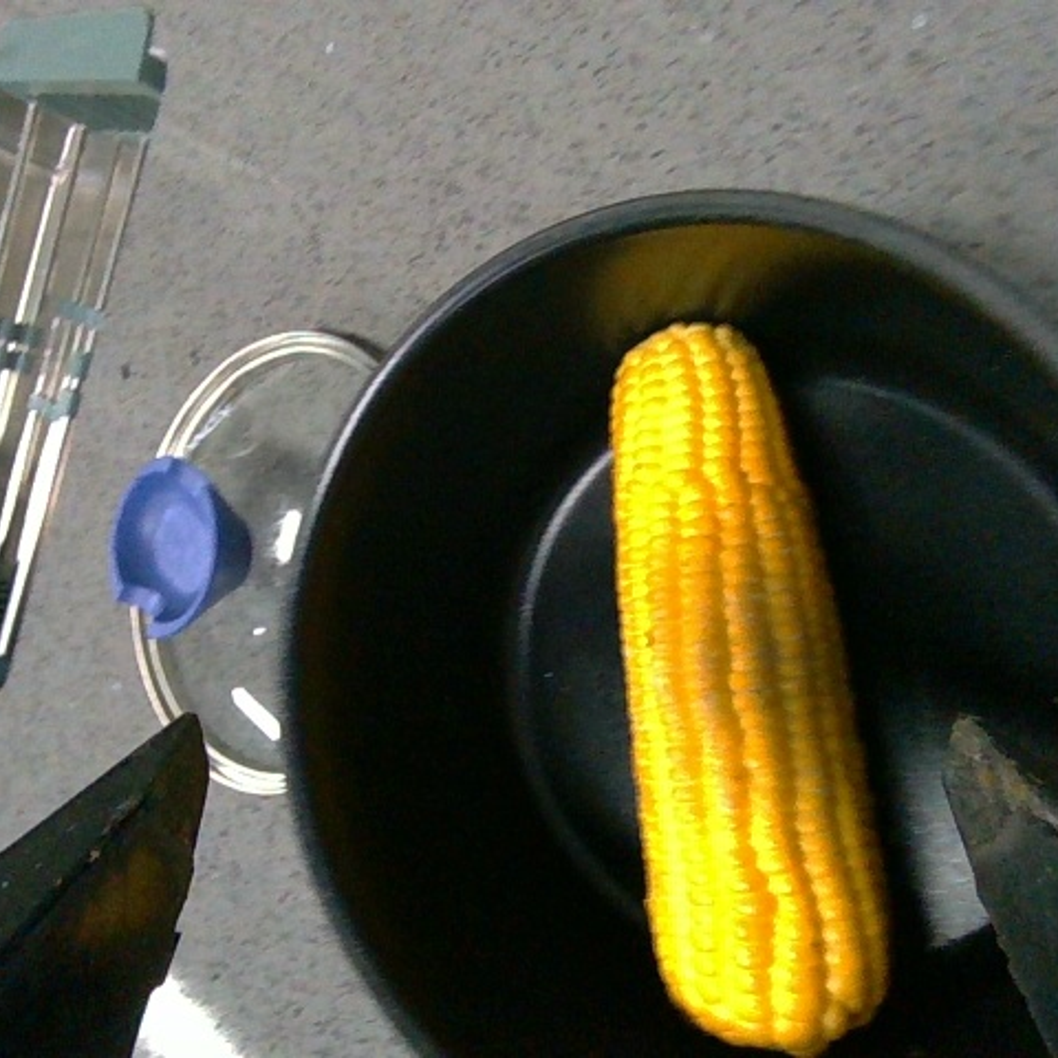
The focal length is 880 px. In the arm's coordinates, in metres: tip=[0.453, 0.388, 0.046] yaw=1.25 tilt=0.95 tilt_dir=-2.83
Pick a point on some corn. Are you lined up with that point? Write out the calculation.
Corn: at (735, 684)
Spot straight below the gripper: (838, 729)
Offset right in the picture ≈ -0.017 m
Offset up in the picture ≈ 0.009 m
Picture right, in the arm's axes = (cos(yaw), sin(yaw)) = (cos(1.25), sin(1.25)) = (0.315, 0.949)
Picture up, in the arm's axes = (-sin(yaw), cos(yaw)) = (-0.949, 0.315)
Move = offset right · picture right + offset up · picture up = -0.017 · (0.315, 0.949) + 0.009 · (-0.949, 0.315) = (-0.014, -0.013) m
Goal = tip + move = (0.453, 0.388) + (-0.014, -0.013) = (0.439, 0.375) m
Length of the move = √((-0.014)² + (-0.013)²) = 0.019 m
Lined up (within 0.02 m)? 0.019 < 0.02, so yes
